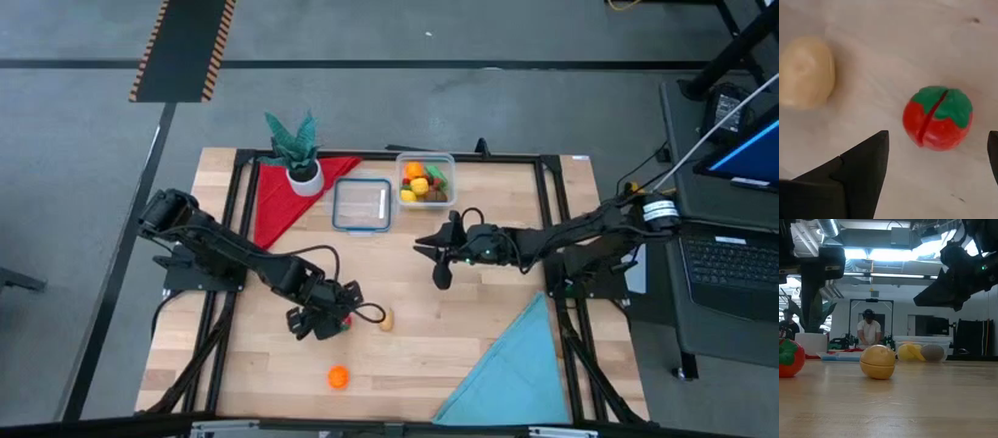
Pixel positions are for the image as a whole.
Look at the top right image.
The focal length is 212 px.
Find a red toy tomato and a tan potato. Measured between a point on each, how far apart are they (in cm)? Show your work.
Red toy tomato: pixel (938, 117), depth ≈ 12.3 cm
Tan potato: pixel (804, 72), depth ≈ 15.1 cm
Offset in the image plane ≈ 9.8 cm
Depth offset = 15.1 − 12.3 = 2.8 cm
Straight-line distance = √(offset in the image plane² + depth offset²) = √(9.8² + 2.8²) = 10.2 cm
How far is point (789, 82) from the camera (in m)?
0.153
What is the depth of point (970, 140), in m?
0.158
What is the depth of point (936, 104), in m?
0.124
